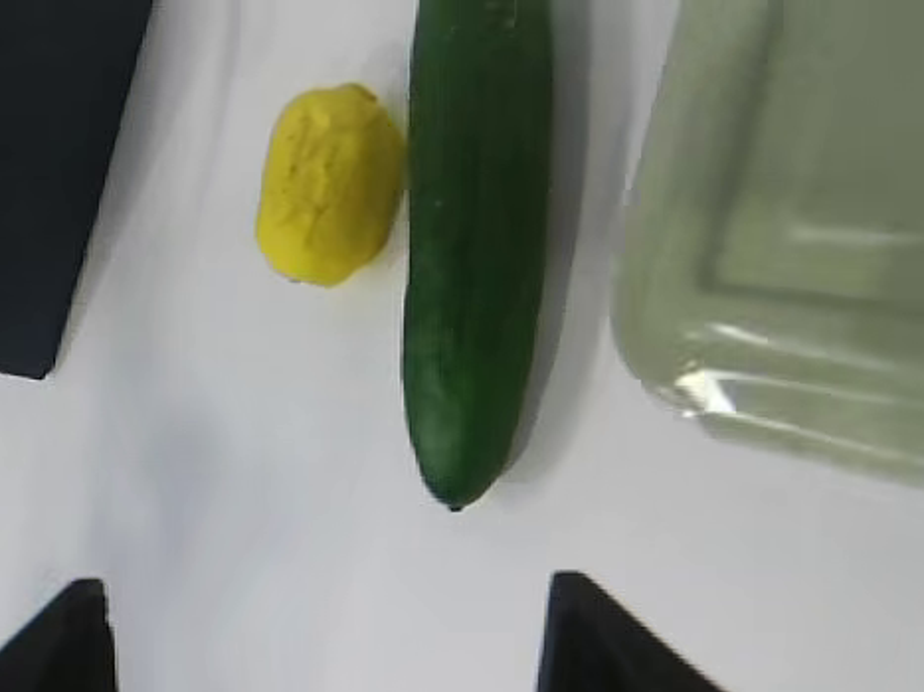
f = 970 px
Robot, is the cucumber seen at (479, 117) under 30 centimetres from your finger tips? yes
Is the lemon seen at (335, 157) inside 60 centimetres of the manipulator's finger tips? yes
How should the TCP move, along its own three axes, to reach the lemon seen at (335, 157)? right by 1.0 centimetres, up by 2.4 centimetres and forward by 24.1 centimetres
